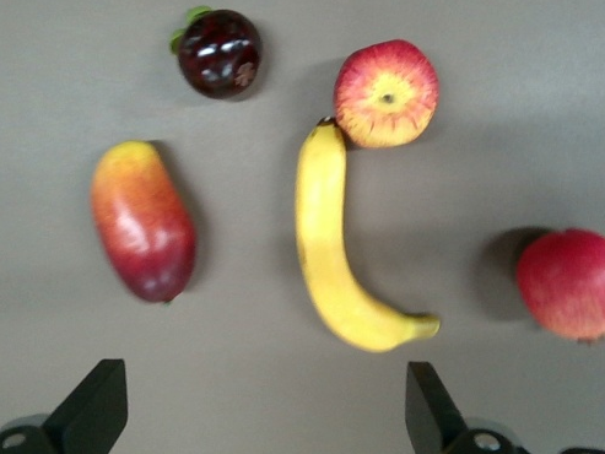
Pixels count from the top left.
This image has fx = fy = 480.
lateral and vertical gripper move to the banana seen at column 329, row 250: Right by 3 cm and up by 1 cm
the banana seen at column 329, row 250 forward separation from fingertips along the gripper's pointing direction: 19 cm
